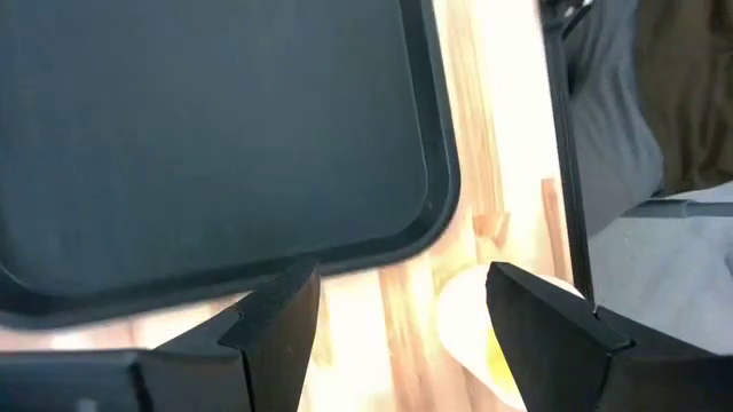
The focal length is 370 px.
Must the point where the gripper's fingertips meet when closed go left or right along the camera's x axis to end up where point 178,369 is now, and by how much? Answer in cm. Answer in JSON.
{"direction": "left", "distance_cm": 3.1}

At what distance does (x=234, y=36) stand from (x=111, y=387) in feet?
1.049

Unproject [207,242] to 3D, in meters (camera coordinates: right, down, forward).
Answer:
(-0.125, 0.025, 0.286)

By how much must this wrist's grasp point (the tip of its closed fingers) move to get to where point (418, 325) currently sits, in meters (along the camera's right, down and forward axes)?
(0.033, 0.083, 0.215)

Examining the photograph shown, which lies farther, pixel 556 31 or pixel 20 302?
pixel 556 31

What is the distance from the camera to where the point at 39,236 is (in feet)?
0.849

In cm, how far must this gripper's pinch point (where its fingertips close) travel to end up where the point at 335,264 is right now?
18.4

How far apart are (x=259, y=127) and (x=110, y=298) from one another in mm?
167

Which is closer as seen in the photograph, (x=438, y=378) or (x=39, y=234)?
(x=39, y=234)

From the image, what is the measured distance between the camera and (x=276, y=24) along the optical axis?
1.013ft

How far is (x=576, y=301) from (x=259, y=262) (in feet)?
0.833

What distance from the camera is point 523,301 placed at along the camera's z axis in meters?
0.084

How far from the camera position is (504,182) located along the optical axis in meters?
0.357

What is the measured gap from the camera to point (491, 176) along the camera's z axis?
1.159ft

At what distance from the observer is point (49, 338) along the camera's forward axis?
0.257 meters

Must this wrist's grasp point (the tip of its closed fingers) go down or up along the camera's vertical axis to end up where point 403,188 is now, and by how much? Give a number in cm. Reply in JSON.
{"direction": "up", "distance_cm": 3.8}

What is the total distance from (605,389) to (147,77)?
1.087 feet

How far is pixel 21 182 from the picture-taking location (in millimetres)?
258

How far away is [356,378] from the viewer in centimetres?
30.8

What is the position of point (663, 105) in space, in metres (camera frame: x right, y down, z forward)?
(0.372, -0.131, 0.465)

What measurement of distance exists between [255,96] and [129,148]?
10.2 centimetres

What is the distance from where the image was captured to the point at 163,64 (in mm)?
285

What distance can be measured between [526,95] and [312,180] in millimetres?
231

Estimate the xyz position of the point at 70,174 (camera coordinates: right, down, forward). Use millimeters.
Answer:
(-216, -25, 265)
